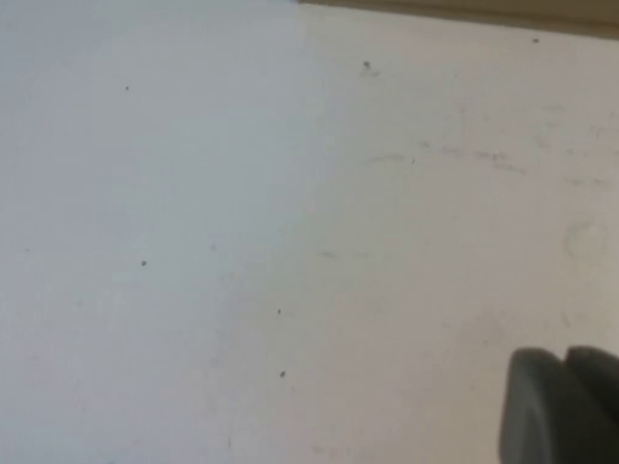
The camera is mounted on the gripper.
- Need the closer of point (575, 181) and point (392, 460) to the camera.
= point (392, 460)
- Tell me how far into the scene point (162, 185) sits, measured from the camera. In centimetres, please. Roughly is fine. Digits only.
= 49
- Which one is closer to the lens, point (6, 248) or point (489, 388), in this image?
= point (489, 388)
